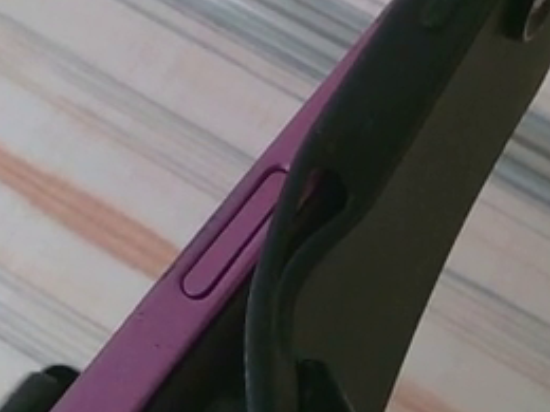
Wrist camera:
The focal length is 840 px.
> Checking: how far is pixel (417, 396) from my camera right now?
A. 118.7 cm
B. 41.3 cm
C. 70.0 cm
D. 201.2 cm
C.
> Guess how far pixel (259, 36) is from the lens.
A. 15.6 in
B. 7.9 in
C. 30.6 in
C.
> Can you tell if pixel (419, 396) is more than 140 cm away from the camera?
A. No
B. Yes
A.
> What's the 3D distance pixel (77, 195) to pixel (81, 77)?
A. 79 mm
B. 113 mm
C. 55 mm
B.
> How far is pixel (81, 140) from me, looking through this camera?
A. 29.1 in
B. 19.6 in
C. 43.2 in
A.
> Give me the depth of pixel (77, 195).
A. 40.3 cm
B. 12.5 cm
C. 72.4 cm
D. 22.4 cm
C.
